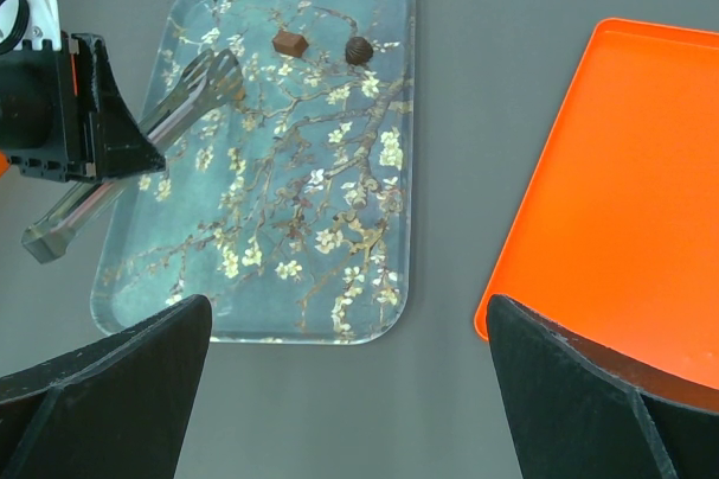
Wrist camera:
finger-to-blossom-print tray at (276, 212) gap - 307 millimetres.
